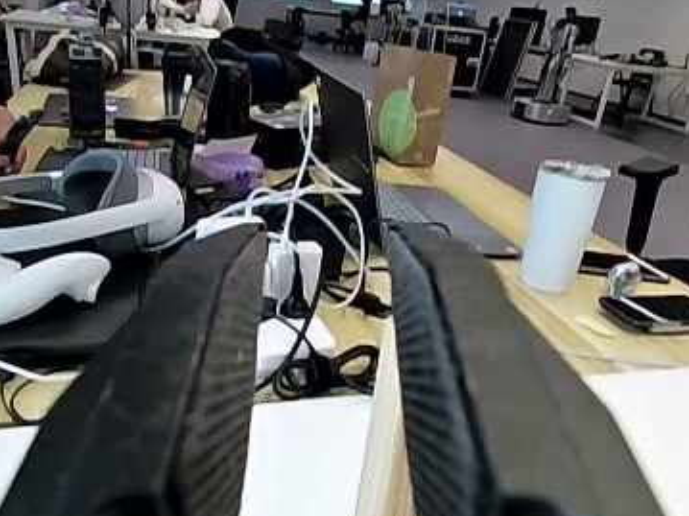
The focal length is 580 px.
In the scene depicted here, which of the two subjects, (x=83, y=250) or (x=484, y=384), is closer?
(x=484, y=384)

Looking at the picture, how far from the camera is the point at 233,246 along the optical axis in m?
0.085

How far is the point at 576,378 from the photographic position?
6.4 centimetres

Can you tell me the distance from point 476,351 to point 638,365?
0.728m

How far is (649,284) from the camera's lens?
2.957 ft

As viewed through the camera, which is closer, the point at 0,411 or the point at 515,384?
the point at 515,384

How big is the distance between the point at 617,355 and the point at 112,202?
63.2 cm

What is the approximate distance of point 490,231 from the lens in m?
1.057

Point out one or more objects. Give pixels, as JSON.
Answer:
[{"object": "headset", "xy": [31, 219]}]

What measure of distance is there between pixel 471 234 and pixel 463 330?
991mm

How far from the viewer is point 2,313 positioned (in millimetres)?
555

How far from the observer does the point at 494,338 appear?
6.7 centimetres

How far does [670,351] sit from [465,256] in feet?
2.551

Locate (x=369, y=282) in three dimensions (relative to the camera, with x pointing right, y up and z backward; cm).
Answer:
(3.4, -3.3, -80.8)

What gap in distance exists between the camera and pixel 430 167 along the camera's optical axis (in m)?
1.425

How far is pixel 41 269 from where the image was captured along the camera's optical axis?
0.583 m

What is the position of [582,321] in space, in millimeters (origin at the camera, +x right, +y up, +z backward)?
(314, -82, -785)

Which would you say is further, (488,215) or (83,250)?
(488,215)
